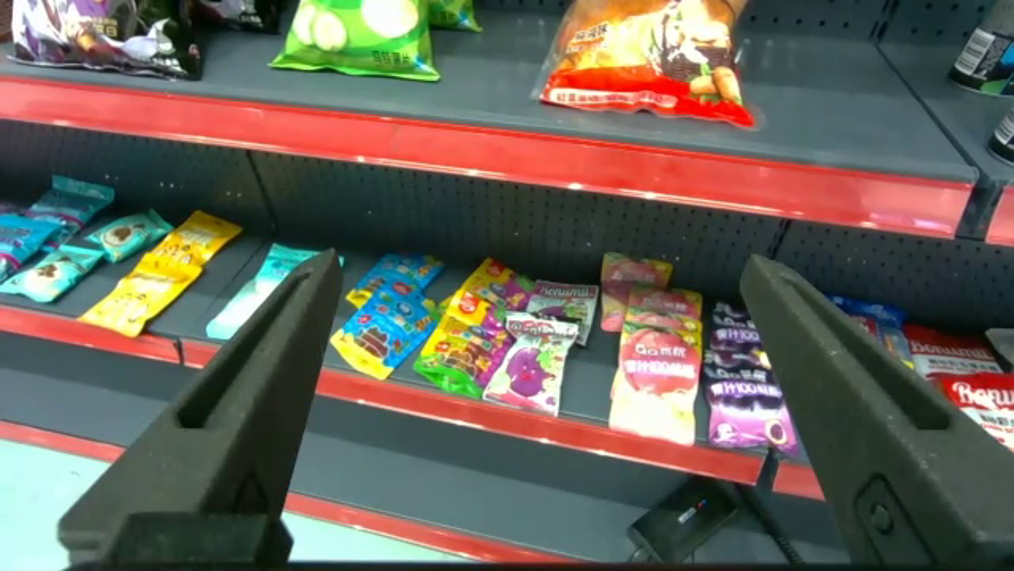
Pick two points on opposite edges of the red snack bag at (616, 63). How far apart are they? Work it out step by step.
Real size ≈ 15.3 cm
Endpoints: (548, 63), (732, 63)
Size in pixels = 732 - 548 = 184 px
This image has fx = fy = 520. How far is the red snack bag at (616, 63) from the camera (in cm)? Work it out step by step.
Distance from the camera = focal length × real size / size in pixels = 520 × 15.3 / 184 = 43.2 cm
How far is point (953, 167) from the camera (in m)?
0.39
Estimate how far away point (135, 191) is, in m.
1.01
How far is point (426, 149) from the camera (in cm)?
44.2
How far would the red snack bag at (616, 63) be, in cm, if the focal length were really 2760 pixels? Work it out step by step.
Distance from the camera = focal length × real size / size in pixels = 2760 × 15.3 / 184 = 229.5 cm
